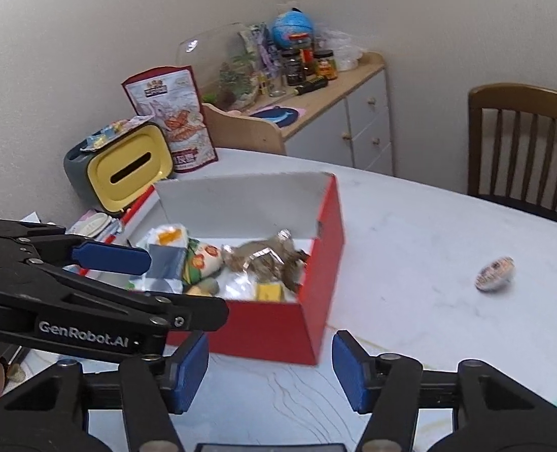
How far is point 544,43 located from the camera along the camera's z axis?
785 mm

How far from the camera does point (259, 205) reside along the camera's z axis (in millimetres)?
541

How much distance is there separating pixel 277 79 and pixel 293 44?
14.6 centimetres

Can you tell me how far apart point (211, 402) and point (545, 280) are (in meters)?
0.43

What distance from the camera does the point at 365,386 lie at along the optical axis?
86 mm

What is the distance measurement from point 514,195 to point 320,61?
0.72 metres

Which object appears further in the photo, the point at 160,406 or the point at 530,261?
the point at 530,261

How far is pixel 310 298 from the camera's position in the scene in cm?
35.1

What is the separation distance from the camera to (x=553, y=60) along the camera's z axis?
0.79 metres

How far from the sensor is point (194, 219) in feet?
1.93

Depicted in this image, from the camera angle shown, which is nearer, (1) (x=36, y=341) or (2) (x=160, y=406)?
(2) (x=160, y=406)

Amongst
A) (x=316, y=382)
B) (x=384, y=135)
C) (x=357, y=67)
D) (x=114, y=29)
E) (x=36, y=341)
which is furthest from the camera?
(x=384, y=135)

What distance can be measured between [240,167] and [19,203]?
19.51 inches

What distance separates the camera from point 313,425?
0.33 meters

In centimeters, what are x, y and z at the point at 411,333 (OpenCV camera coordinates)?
(15.0, 11.8, 39.5)

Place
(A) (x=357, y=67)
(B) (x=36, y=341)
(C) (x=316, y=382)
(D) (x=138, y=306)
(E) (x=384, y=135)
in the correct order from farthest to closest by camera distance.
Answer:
(E) (x=384, y=135) → (A) (x=357, y=67) → (C) (x=316, y=382) → (D) (x=138, y=306) → (B) (x=36, y=341)

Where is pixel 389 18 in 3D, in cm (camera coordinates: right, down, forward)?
(35.3, -66.2, 103.7)

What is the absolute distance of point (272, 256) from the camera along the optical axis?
1.574ft

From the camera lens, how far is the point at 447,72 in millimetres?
1040

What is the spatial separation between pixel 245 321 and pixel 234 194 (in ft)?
0.76

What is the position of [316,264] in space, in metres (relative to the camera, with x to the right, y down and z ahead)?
(0.038, 0.038, 0.378)

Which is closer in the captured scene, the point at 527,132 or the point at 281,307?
the point at 281,307
